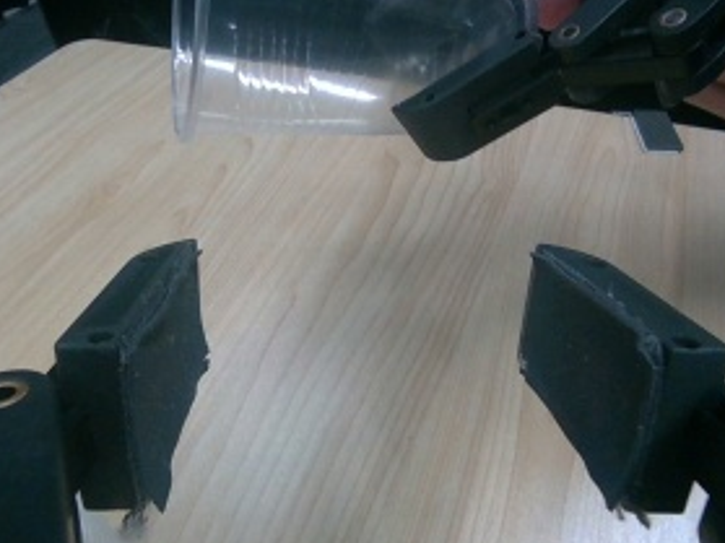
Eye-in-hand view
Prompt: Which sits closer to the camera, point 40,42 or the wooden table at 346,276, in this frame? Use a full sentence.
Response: Comparing how far point 40,42 and the wooden table at 346,276 are from the camera, the nearer is the wooden table at 346,276.

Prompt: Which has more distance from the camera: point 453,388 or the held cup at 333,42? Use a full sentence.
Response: Looking at the held cup at 333,42 and point 453,388, the one further back is point 453,388.

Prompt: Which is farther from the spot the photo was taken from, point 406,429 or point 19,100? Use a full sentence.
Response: Between point 406,429 and point 19,100, the greater distance from the camera belongs to point 19,100.

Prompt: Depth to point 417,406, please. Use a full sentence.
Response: Point 417,406 has a depth from the camera of 0.242 metres.

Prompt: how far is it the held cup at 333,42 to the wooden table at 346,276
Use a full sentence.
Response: The distance from the held cup at 333,42 to the wooden table at 346,276 is 0.167 metres.

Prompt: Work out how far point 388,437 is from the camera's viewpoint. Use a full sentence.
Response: Point 388,437 sits 0.232 metres from the camera.

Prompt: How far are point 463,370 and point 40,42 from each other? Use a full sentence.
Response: The real-world distance between point 463,370 and point 40,42 is approximately 2.228 metres.

